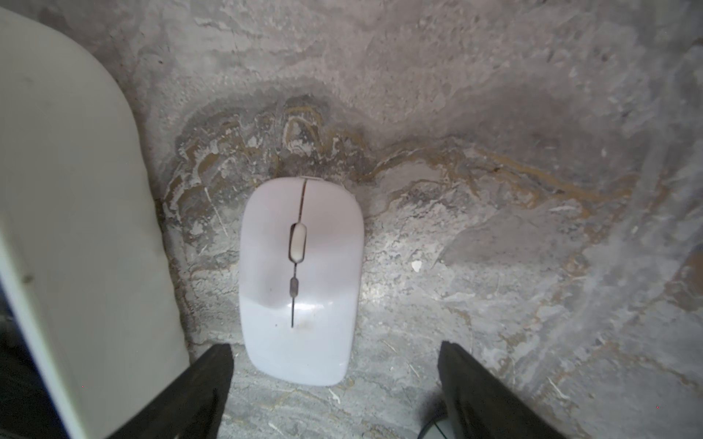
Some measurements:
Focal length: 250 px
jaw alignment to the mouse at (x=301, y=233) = left: 2 cm, up: 4 cm
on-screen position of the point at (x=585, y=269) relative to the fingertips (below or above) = above
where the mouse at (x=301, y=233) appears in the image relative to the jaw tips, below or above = above
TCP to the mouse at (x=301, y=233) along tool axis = 3 cm
